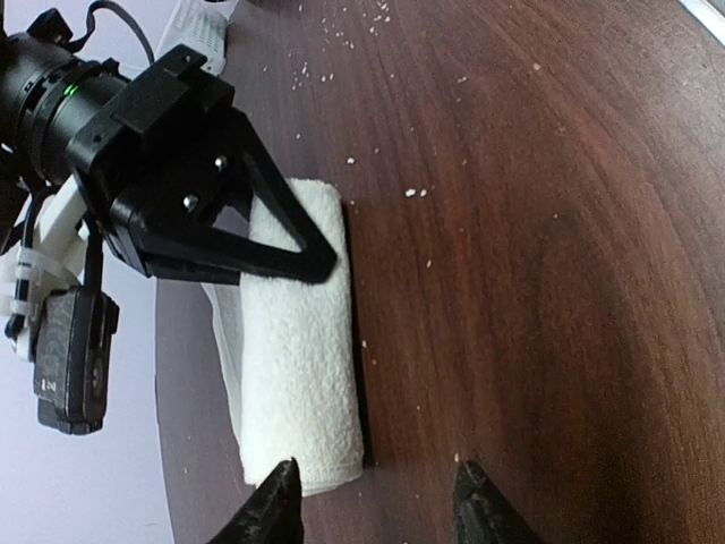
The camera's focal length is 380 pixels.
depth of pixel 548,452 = 9.4 cm
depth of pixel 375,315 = 15.7 cm
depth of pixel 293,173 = 23.2 cm
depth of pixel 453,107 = 13.7 cm
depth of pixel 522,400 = 10.3 cm
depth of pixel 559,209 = 10.2 cm
